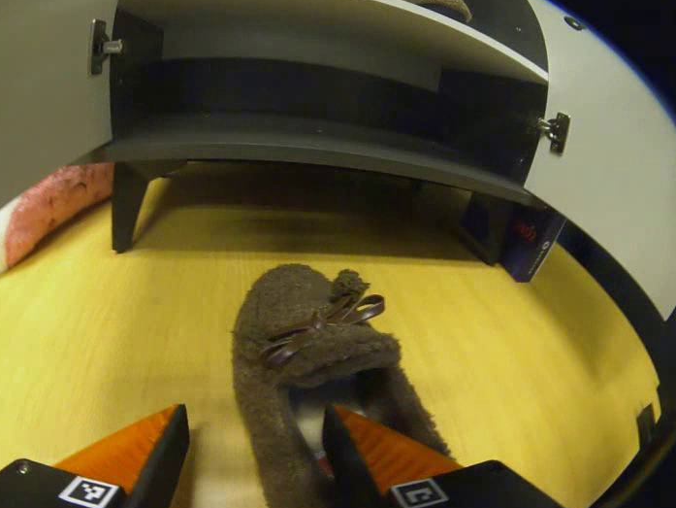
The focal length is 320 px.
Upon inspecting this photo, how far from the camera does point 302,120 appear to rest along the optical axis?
1.235 feet

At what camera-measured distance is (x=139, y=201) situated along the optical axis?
24.2 centimetres

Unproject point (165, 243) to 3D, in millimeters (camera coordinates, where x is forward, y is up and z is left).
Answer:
(282, 16, 175)

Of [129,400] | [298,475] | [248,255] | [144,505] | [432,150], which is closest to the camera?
[144,505]

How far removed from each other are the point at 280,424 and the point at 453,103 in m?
0.551

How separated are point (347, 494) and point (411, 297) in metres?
0.233

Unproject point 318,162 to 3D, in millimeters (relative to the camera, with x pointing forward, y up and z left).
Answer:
(242, 84, 12)

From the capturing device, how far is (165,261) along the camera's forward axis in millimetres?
259

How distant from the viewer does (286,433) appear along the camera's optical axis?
0.129 metres

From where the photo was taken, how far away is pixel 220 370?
0.598ft

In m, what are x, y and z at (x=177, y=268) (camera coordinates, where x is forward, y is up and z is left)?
(0.255, -0.013, 0.146)

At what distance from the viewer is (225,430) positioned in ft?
0.481

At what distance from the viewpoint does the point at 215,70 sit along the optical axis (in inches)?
13.98

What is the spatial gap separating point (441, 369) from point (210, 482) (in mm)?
193

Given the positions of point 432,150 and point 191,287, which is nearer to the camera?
point 191,287

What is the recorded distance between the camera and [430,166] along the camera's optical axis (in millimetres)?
275

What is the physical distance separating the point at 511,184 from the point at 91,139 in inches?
17.02

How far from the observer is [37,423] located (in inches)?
3.73

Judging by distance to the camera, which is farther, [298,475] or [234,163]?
[234,163]

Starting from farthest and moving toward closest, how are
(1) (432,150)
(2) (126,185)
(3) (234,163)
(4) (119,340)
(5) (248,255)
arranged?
(3) (234,163) → (1) (432,150) → (5) (248,255) → (2) (126,185) → (4) (119,340)

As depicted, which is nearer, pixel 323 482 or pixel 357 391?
pixel 323 482

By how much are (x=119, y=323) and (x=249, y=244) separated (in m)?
0.161

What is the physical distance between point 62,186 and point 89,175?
0.043 meters
